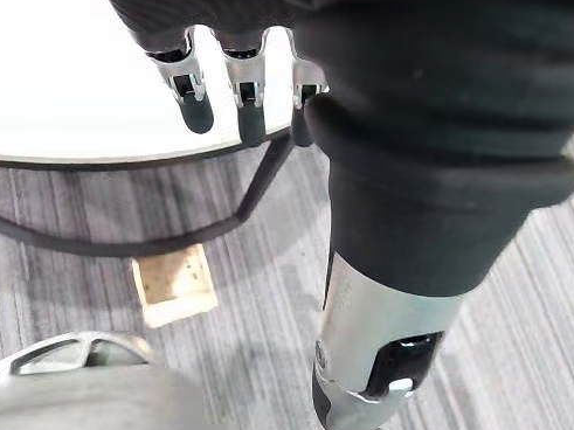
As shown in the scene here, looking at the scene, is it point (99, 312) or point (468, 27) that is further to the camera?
point (99, 312)

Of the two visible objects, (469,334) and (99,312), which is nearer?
(99,312)

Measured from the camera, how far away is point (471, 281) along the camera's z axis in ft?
0.248

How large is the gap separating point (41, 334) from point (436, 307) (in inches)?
20.43

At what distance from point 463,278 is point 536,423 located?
28.27 inches

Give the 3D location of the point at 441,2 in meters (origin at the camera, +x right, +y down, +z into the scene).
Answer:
(0.021, -0.029, 0.049)

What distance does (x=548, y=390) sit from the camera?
0.606 meters

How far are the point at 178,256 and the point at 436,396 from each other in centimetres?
46.2

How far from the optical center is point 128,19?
0.298 ft

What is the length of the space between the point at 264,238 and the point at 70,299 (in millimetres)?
279

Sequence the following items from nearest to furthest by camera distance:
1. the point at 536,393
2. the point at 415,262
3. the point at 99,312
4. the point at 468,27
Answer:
the point at 468,27 < the point at 415,262 < the point at 99,312 < the point at 536,393

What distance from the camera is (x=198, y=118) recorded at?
0.601 ft

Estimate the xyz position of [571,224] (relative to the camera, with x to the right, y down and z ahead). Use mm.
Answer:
(601, 22, 748)

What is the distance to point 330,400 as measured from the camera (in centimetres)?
10.4

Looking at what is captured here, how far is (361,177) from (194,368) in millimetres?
479

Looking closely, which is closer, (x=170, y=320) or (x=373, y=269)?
(x=373, y=269)

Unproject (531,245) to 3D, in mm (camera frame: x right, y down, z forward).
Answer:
(488, 62, 704)

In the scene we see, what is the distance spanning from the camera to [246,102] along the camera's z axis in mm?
170

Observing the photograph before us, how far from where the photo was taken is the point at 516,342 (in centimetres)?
62.4

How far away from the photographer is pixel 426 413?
541 mm

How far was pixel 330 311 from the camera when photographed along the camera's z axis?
0.091 meters

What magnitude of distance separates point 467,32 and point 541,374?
0.771 meters

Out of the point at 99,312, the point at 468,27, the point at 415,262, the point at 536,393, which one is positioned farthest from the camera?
the point at 536,393
